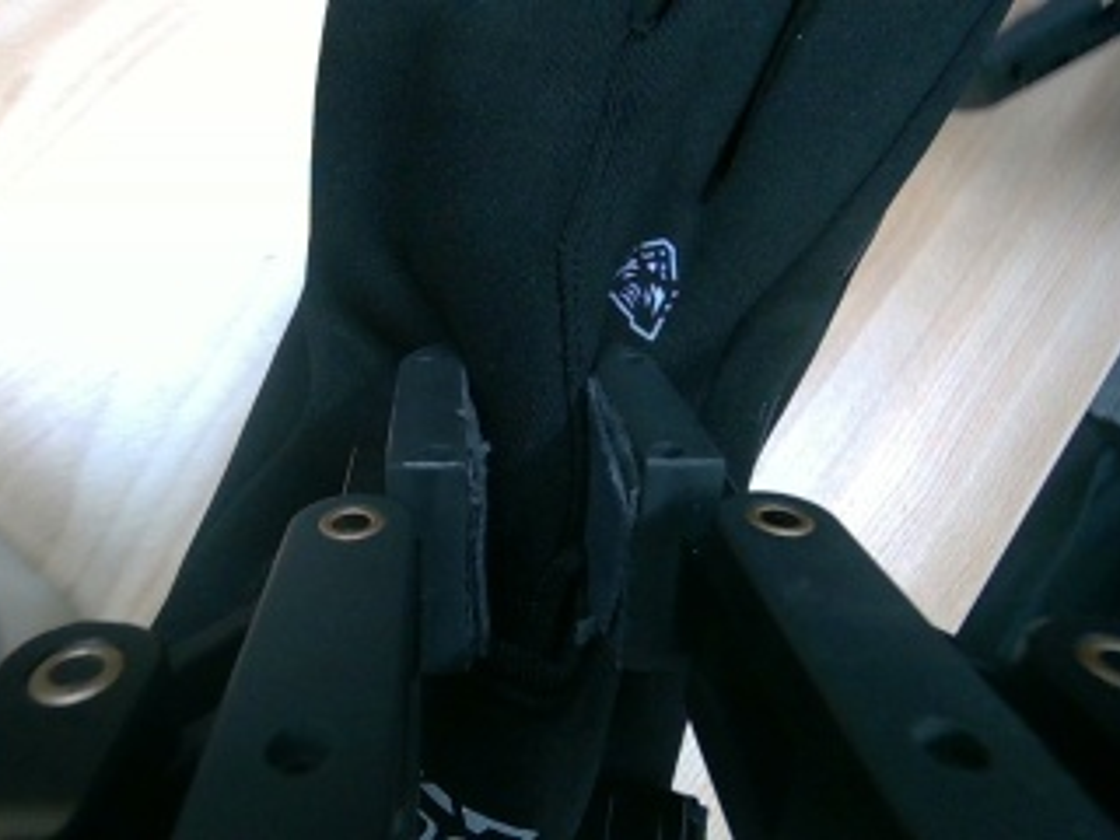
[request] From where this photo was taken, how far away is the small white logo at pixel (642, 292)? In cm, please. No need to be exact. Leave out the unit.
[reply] 11
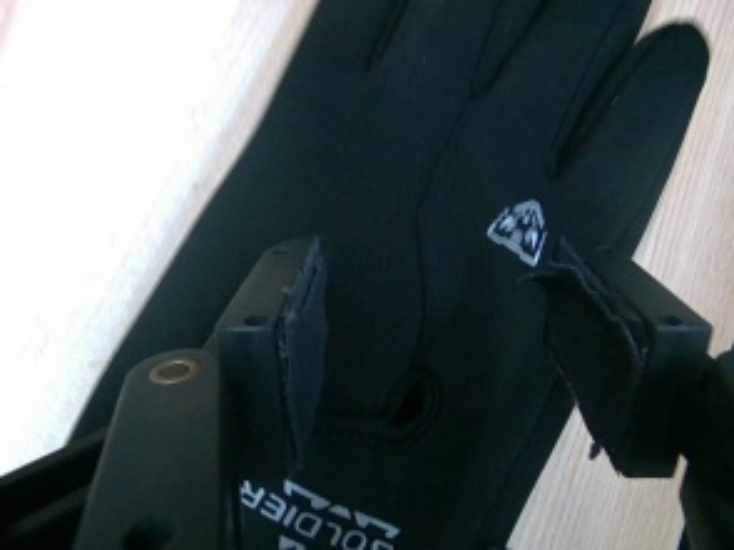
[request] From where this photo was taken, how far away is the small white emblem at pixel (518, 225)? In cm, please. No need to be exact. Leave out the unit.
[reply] 14
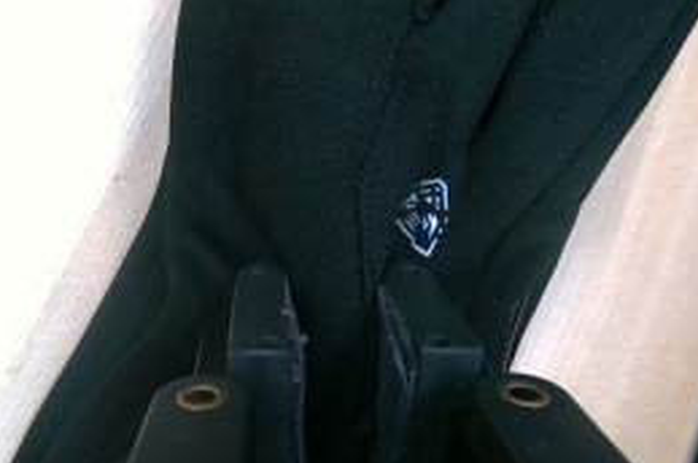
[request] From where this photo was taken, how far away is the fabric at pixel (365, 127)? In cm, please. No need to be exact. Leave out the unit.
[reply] 9
